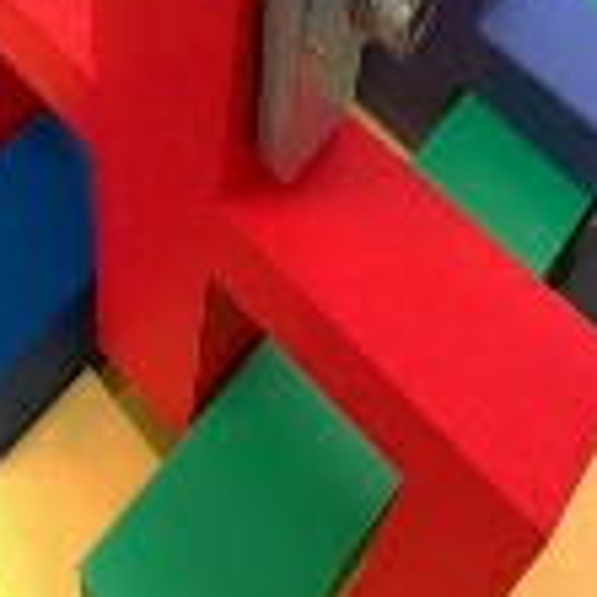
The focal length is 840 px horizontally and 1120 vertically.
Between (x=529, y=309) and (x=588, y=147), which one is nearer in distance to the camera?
(x=529, y=309)

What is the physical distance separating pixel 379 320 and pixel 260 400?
0.054m

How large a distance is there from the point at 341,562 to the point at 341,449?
0.018 m

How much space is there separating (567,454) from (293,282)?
4.4cm

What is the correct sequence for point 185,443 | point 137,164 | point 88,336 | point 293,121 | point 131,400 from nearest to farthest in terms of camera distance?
1. point 293,121
2. point 137,164
3. point 185,443
4. point 88,336
5. point 131,400

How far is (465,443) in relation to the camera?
0.127 meters

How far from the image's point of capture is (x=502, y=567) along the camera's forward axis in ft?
0.439

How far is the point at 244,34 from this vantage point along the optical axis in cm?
11.9

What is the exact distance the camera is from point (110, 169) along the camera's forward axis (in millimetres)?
157

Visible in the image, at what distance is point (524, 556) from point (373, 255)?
0.132ft

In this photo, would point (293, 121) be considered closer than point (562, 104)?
Yes

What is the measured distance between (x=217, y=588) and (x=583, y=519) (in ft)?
0.319

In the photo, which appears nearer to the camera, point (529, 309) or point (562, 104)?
point (529, 309)

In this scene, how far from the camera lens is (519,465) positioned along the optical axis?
12.7 centimetres

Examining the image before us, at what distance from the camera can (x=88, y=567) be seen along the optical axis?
0.535ft

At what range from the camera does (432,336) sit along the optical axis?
13.4cm

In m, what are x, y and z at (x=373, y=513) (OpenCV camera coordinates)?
(0.015, 0.033, 0.177)

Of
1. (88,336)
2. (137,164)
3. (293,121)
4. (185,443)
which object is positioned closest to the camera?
(293,121)

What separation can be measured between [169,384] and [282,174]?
62 mm

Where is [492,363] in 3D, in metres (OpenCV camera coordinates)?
(0.029, 0.007, 0.134)

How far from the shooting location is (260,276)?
141 millimetres

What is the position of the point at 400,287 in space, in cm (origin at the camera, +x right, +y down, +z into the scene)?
(1.6, -0.1, 13.7)

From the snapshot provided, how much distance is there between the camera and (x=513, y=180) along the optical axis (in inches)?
8.58
